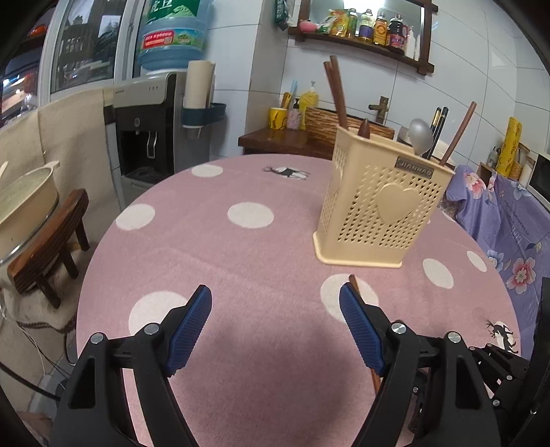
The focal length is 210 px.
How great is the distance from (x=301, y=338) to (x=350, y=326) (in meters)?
0.089

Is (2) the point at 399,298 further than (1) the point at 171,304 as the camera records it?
Yes

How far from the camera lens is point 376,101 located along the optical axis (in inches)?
33.36

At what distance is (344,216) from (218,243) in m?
0.153

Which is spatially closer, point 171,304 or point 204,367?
point 204,367

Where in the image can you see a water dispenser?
(155, 113)

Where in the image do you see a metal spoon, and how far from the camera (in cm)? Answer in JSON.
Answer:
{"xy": [421, 136], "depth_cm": 17.3}

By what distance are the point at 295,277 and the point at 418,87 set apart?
1177 mm

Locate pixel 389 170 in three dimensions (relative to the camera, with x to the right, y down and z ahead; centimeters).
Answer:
(10.9, -5.8, 17.6)

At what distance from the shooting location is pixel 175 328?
2.85 inches

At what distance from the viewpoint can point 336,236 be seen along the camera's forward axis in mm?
229

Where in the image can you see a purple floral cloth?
(509, 220)

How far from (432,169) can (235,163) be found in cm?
41.4

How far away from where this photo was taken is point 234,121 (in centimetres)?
75.5

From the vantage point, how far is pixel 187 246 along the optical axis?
0.244 m

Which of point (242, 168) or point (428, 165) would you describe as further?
point (242, 168)

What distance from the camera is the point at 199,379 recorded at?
0.127 m

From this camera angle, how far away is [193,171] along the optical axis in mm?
419

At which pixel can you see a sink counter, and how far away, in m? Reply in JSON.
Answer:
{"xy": [285, 141], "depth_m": 0.733}

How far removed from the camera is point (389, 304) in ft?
0.686

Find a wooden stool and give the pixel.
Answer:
(48, 241)

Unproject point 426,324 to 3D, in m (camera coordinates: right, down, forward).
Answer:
(0.180, 0.111, 0.185)

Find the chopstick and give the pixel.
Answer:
[354,285]
